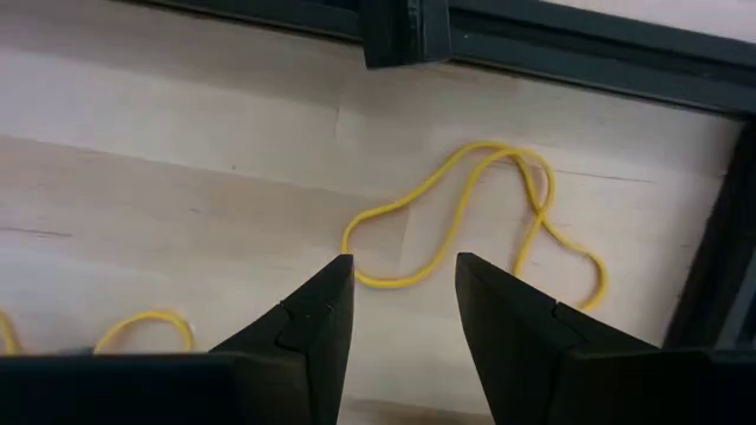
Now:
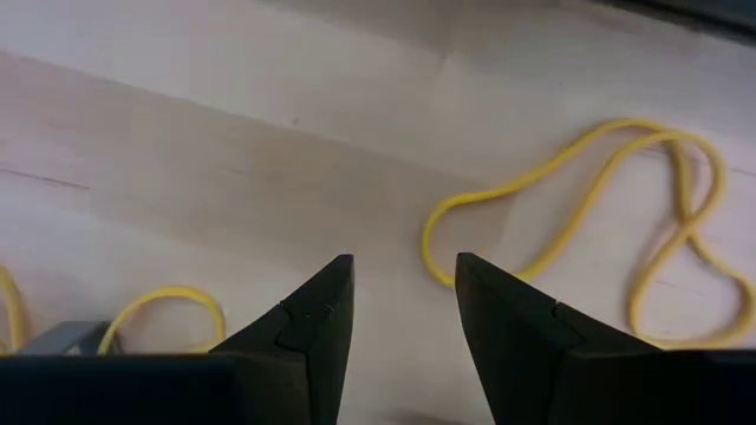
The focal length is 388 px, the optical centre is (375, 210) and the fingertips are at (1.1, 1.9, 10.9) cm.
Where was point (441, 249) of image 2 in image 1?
[361, 255]
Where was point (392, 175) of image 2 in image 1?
[313, 201]
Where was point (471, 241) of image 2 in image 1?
[383, 246]
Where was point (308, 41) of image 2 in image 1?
[237, 108]
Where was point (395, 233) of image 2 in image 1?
[322, 246]
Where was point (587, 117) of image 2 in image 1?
[451, 143]
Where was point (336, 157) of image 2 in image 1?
[269, 191]
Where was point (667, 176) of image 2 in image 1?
[518, 181]
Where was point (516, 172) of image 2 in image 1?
[406, 188]
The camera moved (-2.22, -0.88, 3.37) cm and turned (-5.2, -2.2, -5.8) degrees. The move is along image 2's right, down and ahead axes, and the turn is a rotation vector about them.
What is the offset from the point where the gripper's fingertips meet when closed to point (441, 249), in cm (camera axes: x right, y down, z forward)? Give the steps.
Same point in image 1: (361, 255)
Lens distortion: small
With the camera's turn undone = (361, 255) rotated by (5.2, 2.2, 5.8) degrees = (373, 219)
Disparity in x = 373 - 441 = -68 px
Pixels from centre = 373 - 375 = -2 px
Depth = (focal length * move right - pixels from centre * move ahead) / disparity = (388 * (-2.22) - (-2) * 3.37) / (-68) = (-861.36 - (-6.74)) / (-68) = -854.62 / (-68) = 12.6 cm
Right of the camera = (x - centre x) * depth / focal length = (441 - 375) * 12.6 / 388 = 2.1 cm
Down from the camera = (y - centre y) * depth / focal length = (249 - 210) * 12.6 / 388 = 1.3 cm
Offset = (right, down, depth) - fingertips = (2.1, 1.3, 12.6) - (1.1, 1.9, 10.9) = (1.0, -0.6, 1.7) cm
Between the fingers? no
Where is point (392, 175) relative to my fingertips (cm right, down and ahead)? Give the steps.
Same point in image 1: (313, 201)
Lens distortion: small
With the camera's turn undone = (313, 201) rotated by (5.2, 2.2, 5.8) degrees = (331, 160)
Disparity in x = 331 - 392 = -61 px
Pixels from centre = 331 - 375 = -44 px
Depth = (focal length * move right - pixels from centre * move ahead) / disparity = (388 * (-2.22) - (-44) * 3.37) / (-61) = (-861.36 - (-148.28)) / (-61) = -713.08 / (-61) = 11.7 cm
Right of the camera = (x - centre x) * depth / focal length = (392 - 375) * 11.7 / 388 = 0.5 cm
Down from the camera = (y - centre y) * depth / focal length = (175 - 210) * 11.7 / 388 = -1.1 cm
Offset = (right, down, depth) - fingertips = (0.5, -1.1, 11.7) - (1.1, 1.9, 10.9) = (-0.6, -3.0, 0.8) cm
Between the fingers? no
